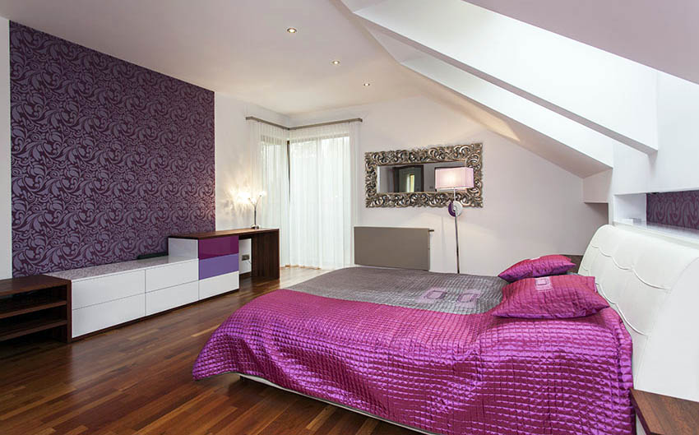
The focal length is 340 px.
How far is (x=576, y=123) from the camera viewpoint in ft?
8.54

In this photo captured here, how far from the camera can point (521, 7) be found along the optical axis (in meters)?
1.14

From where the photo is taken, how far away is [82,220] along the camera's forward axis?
11.1 ft

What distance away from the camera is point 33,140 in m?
3.04

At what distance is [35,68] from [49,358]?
8.33 feet

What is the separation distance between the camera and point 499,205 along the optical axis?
15.1ft

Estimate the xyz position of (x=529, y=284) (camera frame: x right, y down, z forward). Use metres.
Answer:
(0.95, 0.35, 1.77)

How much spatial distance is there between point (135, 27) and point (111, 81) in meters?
0.90

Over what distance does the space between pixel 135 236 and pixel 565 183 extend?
521cm

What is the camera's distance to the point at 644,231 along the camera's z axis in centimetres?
193

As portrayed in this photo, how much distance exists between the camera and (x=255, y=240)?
5418 mm

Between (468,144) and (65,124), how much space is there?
15.3 feet

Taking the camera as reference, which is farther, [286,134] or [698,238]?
[286,134]

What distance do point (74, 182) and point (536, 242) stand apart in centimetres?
532

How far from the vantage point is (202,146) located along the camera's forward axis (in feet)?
15.2

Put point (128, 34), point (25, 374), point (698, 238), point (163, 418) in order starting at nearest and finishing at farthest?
point (698, 238) < point (163, 418) < point (25, 374) < point (128, 34)

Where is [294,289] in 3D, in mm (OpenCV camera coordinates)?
(-409, 535, 2516)

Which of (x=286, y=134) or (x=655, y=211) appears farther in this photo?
(x=286, y=134)

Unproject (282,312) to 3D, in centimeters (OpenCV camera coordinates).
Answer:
(-40, 56, 201)

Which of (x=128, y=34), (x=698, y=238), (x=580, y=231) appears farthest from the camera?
(x=580, y=231)

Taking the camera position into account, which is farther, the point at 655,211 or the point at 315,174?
the point at 315,174

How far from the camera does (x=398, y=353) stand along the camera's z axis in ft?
5.17

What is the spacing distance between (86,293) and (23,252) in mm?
704
